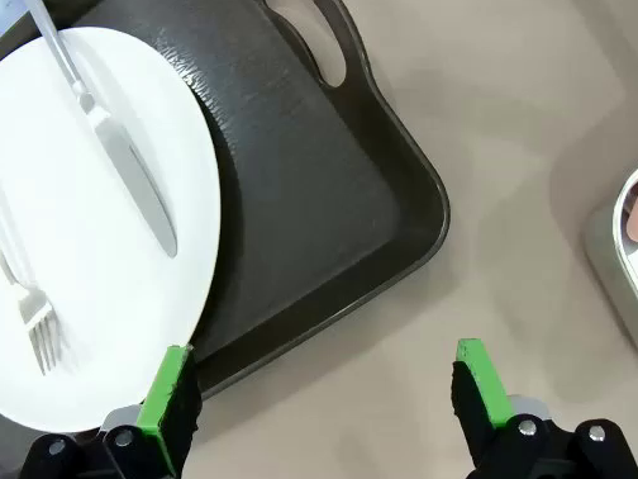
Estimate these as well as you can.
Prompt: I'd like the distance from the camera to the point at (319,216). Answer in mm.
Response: The z-distance from the camera to the point at (319,216) is 243 mm.

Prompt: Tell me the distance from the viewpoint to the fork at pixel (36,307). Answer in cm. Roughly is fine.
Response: The fork at pixel (36,307) lies at roughly 25 cm from the camera.

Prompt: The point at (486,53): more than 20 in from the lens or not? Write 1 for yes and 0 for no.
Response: 0

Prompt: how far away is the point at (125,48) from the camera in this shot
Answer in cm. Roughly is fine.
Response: The point at (125,48) is at a depth of 24 cm.

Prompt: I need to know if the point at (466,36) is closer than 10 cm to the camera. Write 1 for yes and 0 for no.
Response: 0

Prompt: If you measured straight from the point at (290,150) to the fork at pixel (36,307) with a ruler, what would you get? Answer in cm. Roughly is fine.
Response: The 3D distance between the point at (290,150) and the fork at pixel (36,307) comes to 19 cm.

